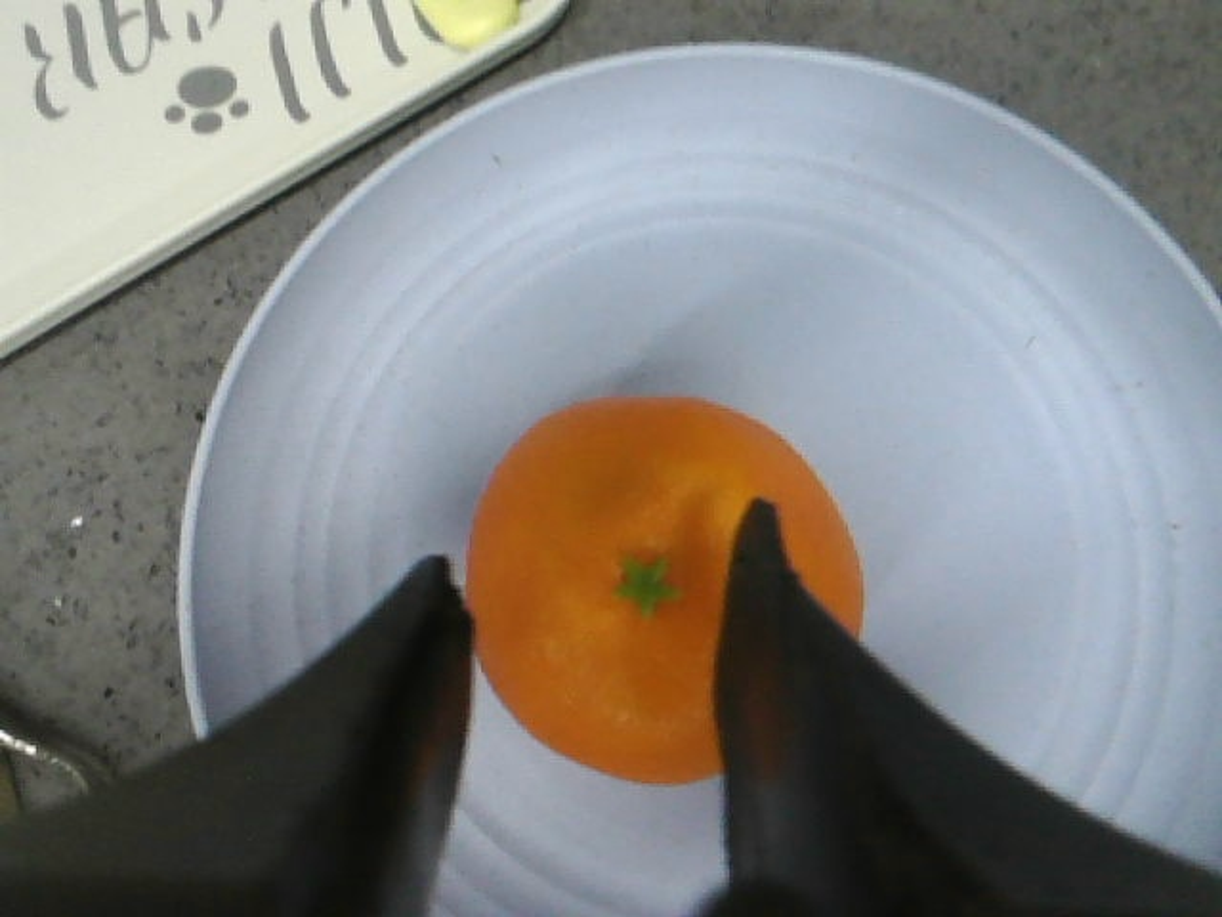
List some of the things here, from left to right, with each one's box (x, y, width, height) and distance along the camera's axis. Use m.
- white tray: [0, 0, 567, 355]; 0.239 m
- metal utensil: [0, 701, 115, 92]; 0.202 m
- white plate: [181, 46, 1041, 869]; 0.222 m
- orange fruit: [466, 397, 397, 386]; 0.157 m

